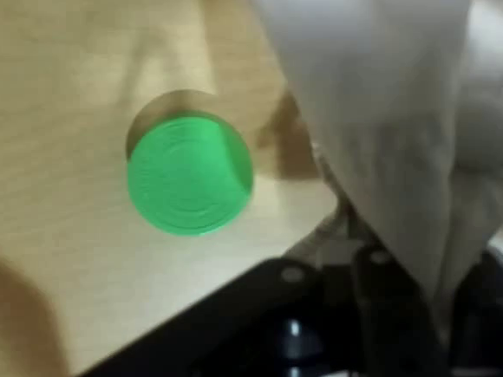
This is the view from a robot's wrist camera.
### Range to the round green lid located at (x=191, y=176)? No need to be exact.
Approx. 0.35 metres

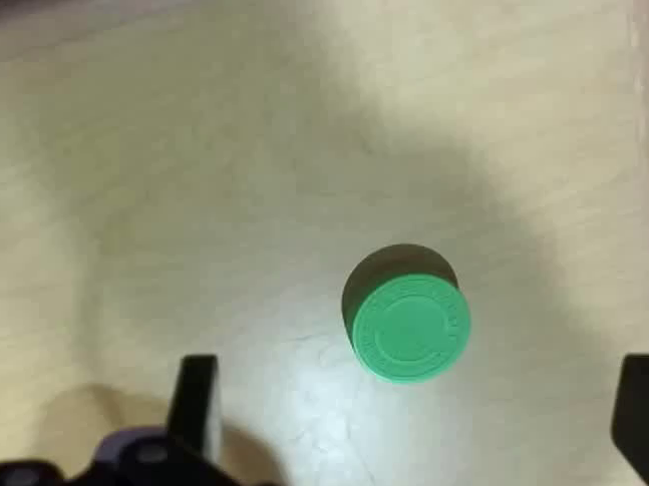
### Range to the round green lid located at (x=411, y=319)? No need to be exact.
Approx. 0.41 metres

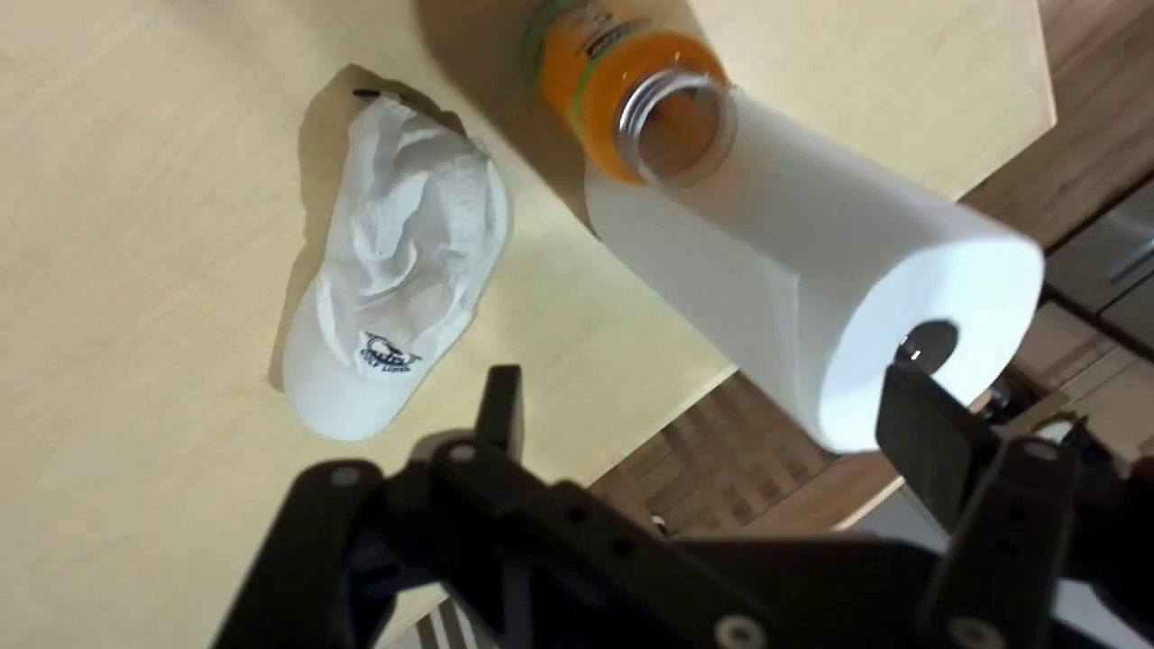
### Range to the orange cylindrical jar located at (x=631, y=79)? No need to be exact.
Approx. 0.34 metres

